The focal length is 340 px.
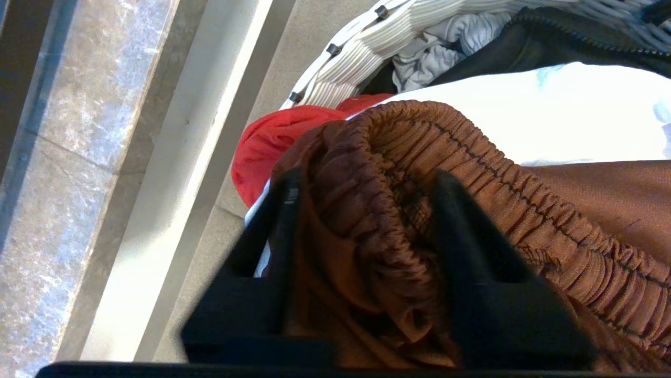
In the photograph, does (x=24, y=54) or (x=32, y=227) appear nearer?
(x=24, y=54)

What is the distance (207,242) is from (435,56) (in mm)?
508

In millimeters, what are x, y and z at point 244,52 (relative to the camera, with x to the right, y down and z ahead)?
(-122, -193, 475)

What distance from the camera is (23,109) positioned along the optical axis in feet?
1.020

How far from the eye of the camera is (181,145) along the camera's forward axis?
41.5cm

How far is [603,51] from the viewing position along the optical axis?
0.781 feet

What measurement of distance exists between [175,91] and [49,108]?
0.411 feet

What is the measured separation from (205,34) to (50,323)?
357 mm

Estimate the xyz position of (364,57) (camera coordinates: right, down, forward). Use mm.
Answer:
(25, -102, 261)

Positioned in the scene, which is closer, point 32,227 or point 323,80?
point 323,80

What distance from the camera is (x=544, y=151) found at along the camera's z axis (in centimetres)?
22.8

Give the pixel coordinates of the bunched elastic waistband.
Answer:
[366, 220]

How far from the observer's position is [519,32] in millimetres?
258

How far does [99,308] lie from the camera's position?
15.66 inches

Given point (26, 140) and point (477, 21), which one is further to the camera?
point (26, 140)

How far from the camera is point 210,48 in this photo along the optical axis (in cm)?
38.3

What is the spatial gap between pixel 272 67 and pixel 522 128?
1.501 ft

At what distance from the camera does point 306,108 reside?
0.245m
